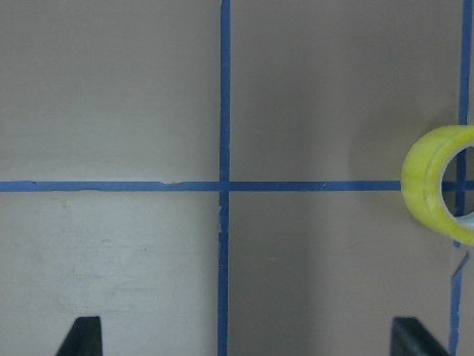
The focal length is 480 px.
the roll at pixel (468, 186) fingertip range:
42.2 cm.
